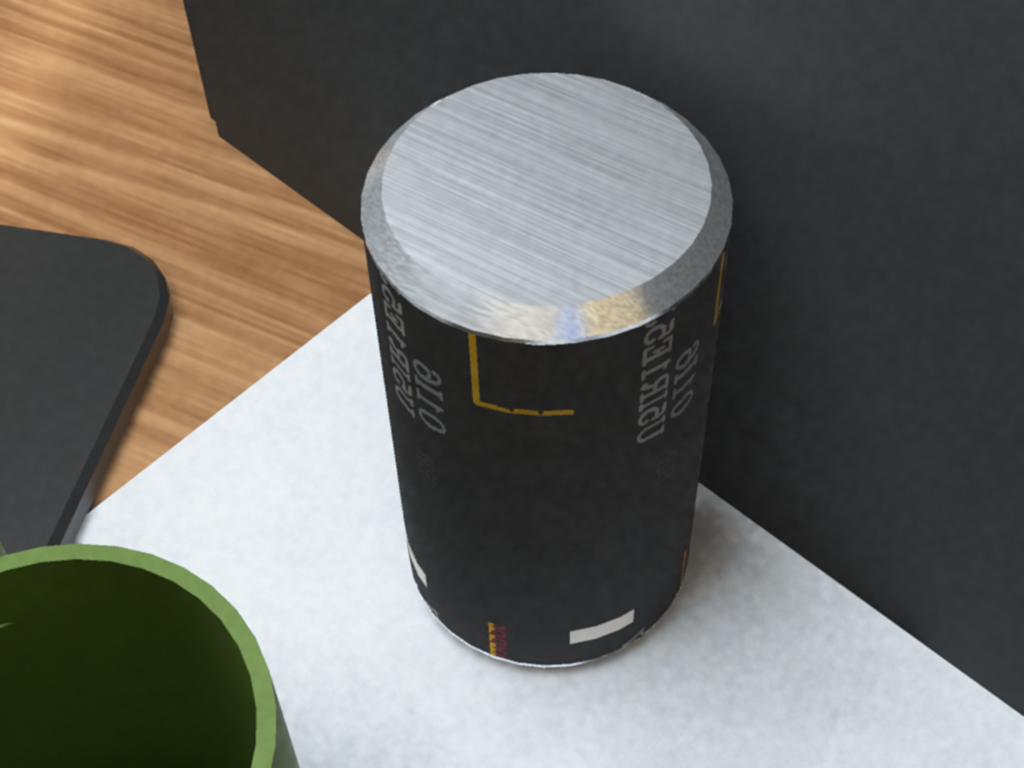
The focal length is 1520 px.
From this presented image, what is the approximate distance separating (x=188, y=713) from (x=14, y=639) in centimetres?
4.2

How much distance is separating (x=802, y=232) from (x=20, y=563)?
6.03 inches

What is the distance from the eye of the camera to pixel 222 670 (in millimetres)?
268

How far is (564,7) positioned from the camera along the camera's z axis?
0.984 ft

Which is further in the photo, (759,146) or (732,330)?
(732,330)

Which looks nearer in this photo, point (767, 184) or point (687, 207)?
point (687, 207)

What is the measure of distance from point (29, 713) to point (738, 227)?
0.541 feet

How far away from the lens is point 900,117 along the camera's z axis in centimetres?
25.3

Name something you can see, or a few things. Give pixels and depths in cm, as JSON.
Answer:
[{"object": "can", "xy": [547, 355], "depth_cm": 25.3}]

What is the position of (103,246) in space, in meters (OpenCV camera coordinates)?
(-0.111, -0.037, 0.415)

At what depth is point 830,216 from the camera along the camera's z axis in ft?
0.92

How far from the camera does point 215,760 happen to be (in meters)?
0.31

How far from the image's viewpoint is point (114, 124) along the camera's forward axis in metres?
0.46

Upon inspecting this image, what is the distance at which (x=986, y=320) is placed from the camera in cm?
26.8

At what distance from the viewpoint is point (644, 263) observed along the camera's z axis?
0.26 metres

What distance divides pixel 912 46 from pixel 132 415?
0.23 metres

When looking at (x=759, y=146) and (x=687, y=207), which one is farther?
(x=759, y=146)

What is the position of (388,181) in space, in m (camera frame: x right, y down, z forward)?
(-0.022, -0.036, 0.268)
